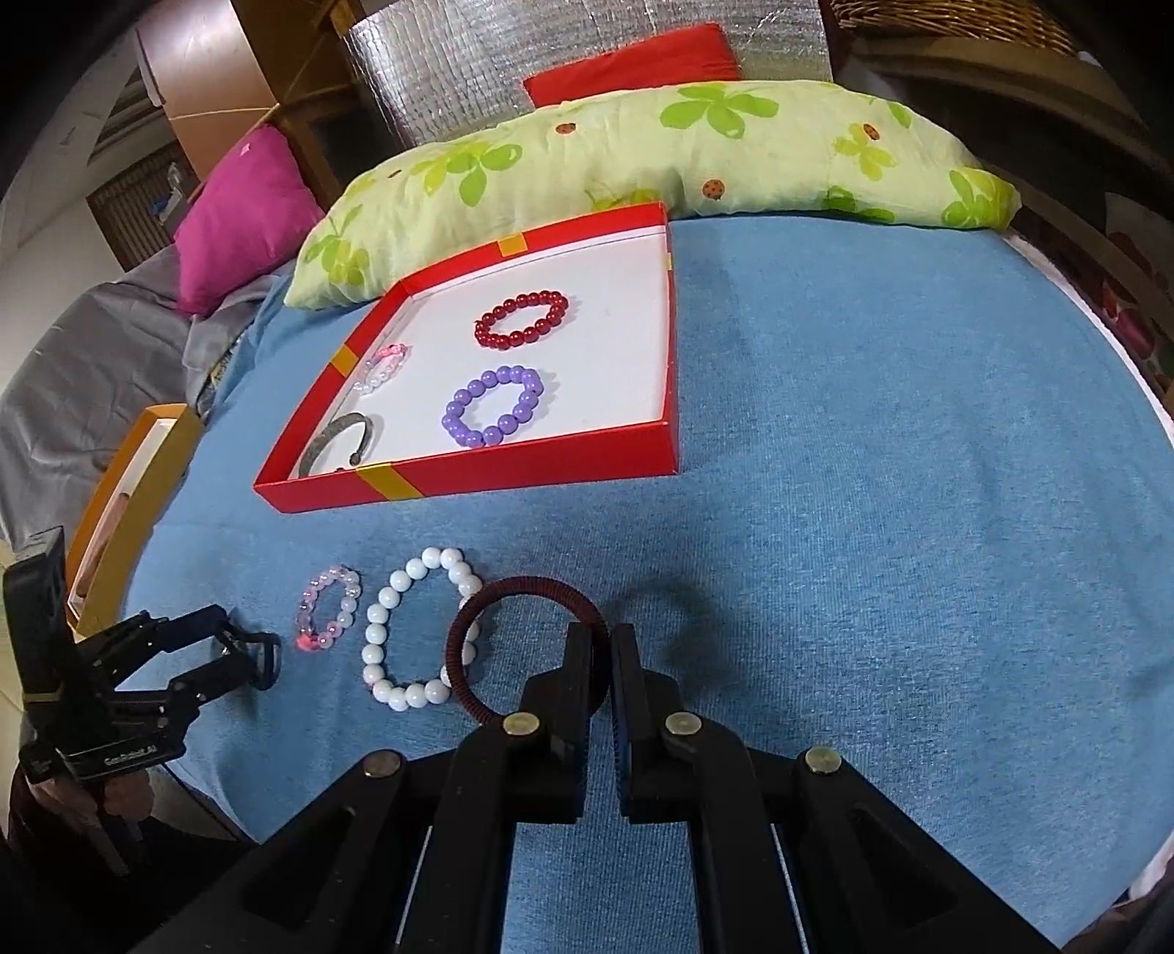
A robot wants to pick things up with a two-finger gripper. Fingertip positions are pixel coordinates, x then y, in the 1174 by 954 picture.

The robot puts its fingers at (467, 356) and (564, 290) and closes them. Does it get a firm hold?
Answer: Yes

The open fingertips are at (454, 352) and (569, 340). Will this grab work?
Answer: No

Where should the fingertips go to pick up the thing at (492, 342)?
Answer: [[464, 352], [580, 296]]

